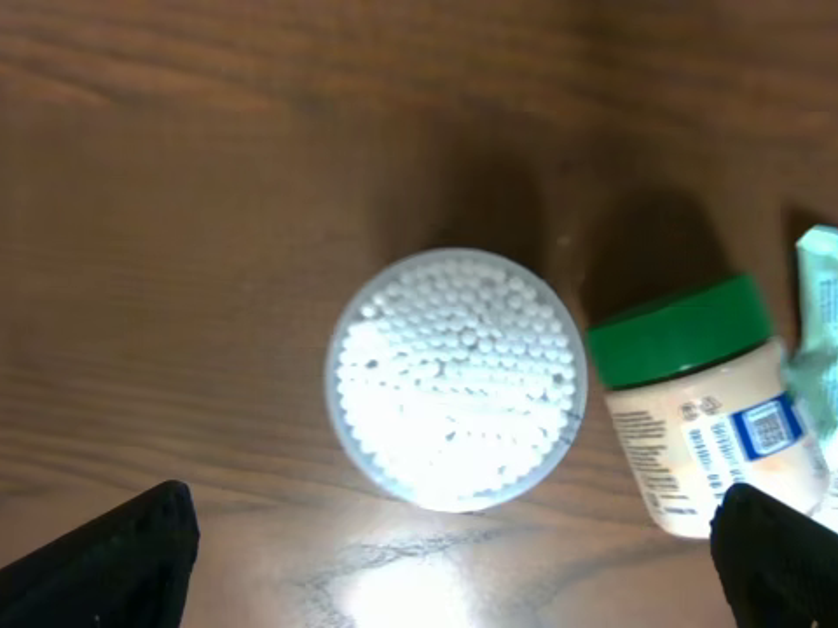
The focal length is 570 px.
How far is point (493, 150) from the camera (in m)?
0.26
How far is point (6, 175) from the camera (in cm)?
26.5
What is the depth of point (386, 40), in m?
0.26
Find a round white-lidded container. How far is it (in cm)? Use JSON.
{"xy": [454, 363], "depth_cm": 17.6}
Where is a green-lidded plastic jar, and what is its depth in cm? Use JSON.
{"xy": [714, 433], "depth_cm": 18.5}
